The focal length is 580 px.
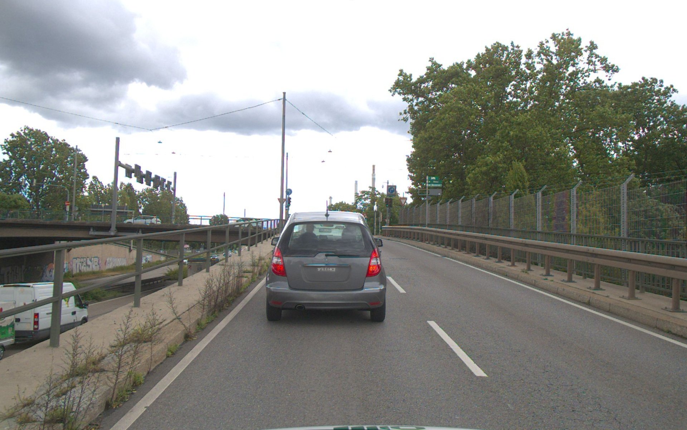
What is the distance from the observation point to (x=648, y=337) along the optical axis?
25.1 feet

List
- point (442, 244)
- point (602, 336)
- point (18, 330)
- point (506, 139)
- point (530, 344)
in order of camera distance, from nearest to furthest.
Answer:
1. point (530, 344)
2. point (602, 336)
3. point (18, 330)
4. point (442, 244)
5. point (506, 139)

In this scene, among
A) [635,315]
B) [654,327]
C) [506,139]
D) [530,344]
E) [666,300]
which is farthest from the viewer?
[506,139]

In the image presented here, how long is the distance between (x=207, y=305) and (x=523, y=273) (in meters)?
9.28

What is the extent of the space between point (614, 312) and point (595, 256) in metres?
2.20

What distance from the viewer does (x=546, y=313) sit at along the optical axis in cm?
942

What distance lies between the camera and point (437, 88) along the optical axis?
39448mm

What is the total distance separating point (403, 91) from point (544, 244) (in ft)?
101

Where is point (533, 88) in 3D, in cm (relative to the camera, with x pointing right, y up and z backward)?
(1206, 766, -3776)

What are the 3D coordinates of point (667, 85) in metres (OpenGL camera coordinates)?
(31.94, 12.06, -57.88)

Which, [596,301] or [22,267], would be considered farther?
[22,267]

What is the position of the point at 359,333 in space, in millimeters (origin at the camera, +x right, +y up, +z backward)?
(130, -1537, -7685)

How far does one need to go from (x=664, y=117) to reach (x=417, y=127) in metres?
26.6

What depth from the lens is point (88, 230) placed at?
183 feet

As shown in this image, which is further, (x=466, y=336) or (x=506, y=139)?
(x=506, y=139)

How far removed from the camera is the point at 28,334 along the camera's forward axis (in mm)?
23995

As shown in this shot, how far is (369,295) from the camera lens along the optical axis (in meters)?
7.81

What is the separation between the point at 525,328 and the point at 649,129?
59.2m

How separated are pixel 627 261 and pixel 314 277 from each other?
6.01m

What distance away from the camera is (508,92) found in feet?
143

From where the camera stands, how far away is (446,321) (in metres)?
8.54

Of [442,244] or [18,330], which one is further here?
[442,244]

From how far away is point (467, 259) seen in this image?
20.1 metres
